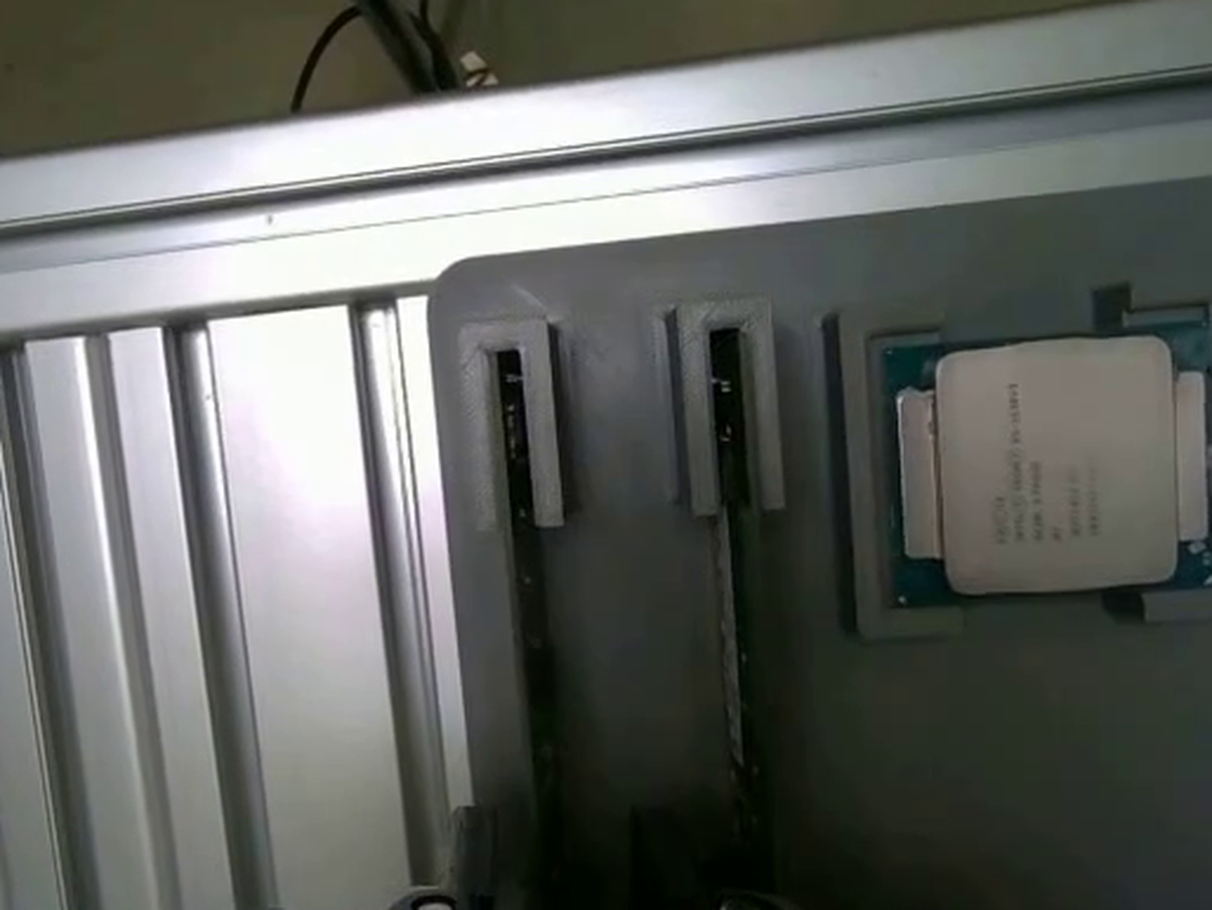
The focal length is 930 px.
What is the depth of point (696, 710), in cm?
17.7
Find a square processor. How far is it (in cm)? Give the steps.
Position in the image: (1052, 456)
Endpoints: (898, 474), (1209, 453)
Size in pixels = √((1209 − 898)² + (474 − 453)²) = 312 px
Physical size ≈ 5.0 cm
Depth = focal length × physical size ÷ size in pixels = 930 × 5.0 ÷ 312 = 14.9 cm
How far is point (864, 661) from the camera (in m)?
0.172
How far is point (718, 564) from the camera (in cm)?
17.1
